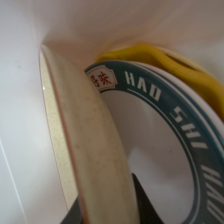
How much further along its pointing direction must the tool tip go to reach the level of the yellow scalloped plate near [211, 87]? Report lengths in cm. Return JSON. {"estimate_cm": 0.5}
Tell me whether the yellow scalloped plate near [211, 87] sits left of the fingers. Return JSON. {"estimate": false}
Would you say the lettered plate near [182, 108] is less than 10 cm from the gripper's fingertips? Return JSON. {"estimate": true}
